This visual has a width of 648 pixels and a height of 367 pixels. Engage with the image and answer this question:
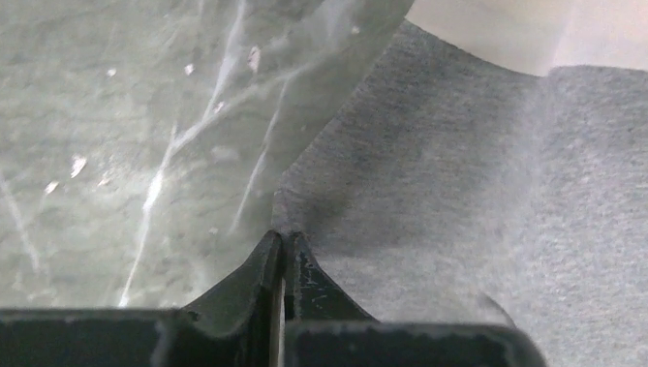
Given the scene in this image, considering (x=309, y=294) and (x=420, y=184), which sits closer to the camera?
(x=309, y=294)

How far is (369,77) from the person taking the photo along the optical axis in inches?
5.36

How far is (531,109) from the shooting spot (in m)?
0.15

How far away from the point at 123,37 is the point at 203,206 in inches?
2.37

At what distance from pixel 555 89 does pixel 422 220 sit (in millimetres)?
63

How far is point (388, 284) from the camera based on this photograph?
0.17 metres

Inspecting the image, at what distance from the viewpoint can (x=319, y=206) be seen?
15.1cm

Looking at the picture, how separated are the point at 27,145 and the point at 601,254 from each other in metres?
0.22

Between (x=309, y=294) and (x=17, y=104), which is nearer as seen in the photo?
(x=309, y=294)

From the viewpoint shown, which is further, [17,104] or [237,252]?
[237,252]

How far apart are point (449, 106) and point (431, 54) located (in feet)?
0.06

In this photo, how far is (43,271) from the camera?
148 millimetres

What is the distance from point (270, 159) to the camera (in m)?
0.14

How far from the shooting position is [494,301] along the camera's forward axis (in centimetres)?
17.7

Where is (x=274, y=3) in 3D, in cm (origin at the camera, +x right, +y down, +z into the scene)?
(-1.5, -5.3, 12.2)

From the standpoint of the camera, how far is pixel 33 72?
119mm

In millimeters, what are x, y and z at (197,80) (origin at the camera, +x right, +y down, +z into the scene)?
(-39, -32, 128)

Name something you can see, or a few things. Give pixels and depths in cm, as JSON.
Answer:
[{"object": "waistband", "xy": [514, 12], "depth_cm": 13.5}, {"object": "grey fabric", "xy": [495, 205], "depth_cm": 15.9}]
